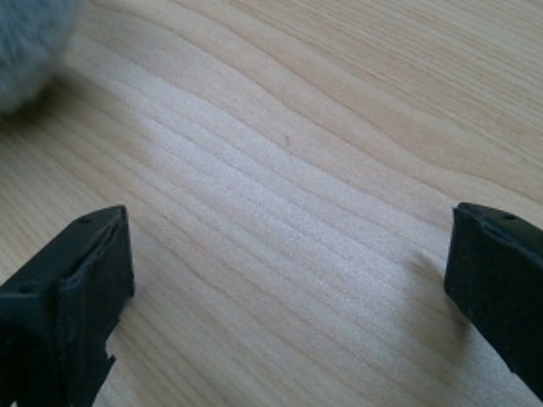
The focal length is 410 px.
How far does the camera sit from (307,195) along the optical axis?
0.115 metres

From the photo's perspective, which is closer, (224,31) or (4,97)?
(4,97)

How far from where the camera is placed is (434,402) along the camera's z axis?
0.092 meters

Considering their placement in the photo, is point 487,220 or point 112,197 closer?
point 487,220

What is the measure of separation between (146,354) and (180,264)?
2.3 centimetres

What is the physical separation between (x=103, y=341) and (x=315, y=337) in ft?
0.158

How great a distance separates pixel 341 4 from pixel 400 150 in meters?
0.069

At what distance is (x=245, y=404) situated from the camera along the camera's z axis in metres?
0.090

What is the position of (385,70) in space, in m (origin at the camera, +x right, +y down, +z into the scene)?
(0.038, -0.045, 0.140)

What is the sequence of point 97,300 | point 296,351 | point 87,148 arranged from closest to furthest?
point 97,300, point 296,351, point 87,148

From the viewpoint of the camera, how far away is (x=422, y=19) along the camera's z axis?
0.502 ft

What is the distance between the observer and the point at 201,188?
115mm

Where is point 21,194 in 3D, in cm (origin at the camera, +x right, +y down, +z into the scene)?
(-7.0, -0.3, 11.2)

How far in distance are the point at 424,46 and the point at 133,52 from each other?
102 mm

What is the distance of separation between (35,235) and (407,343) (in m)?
0.098

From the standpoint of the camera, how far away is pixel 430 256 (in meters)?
0.108

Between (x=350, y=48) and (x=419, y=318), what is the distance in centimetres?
9.4

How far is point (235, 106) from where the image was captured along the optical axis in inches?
5.11

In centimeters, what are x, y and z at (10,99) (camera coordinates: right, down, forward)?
(-7.1, -2.8, 10.8)

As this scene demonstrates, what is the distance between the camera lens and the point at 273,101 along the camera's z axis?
132mm

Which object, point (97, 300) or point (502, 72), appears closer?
point (97, 300)

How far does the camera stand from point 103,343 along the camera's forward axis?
0.232 ft

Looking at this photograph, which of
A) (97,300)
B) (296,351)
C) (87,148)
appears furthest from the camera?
(87,148)
